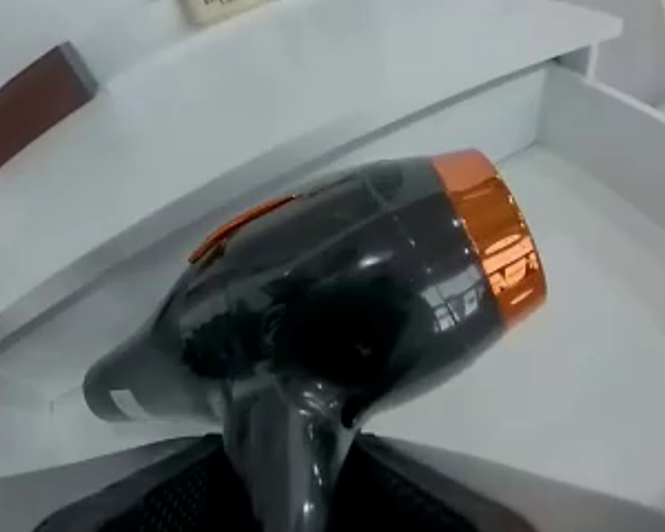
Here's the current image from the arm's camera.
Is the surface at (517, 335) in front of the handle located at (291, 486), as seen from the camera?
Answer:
No.
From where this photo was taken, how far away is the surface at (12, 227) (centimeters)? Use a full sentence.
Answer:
The surface at (12, 227) appears at a camera distance of 19.6 centimeters.
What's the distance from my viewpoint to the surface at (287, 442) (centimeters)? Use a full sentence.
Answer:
From where the picture was taken, the surface at (287, 442) is about 8.7 centimeters away.
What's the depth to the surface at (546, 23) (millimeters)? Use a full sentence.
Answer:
The camera is separated from the surface at (546, 23) by 210 millimeters.
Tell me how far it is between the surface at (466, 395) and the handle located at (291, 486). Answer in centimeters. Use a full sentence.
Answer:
The segment joining the surface at (466, 395) and the handle located at (291, 486) has a length of 13.6 centimeters.
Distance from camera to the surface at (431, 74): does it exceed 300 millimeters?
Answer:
No.
